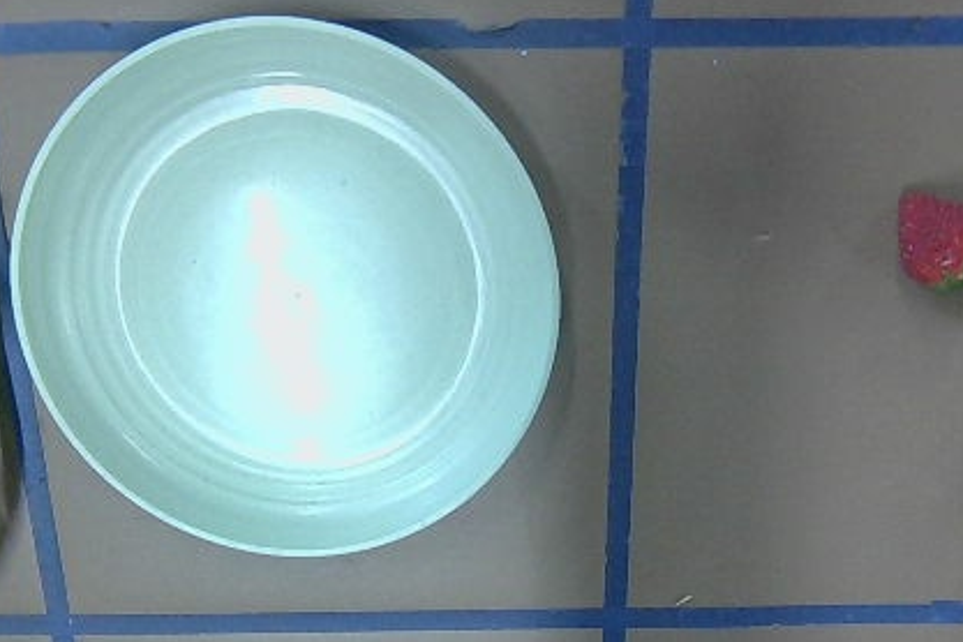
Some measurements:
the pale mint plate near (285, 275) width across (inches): 7.7
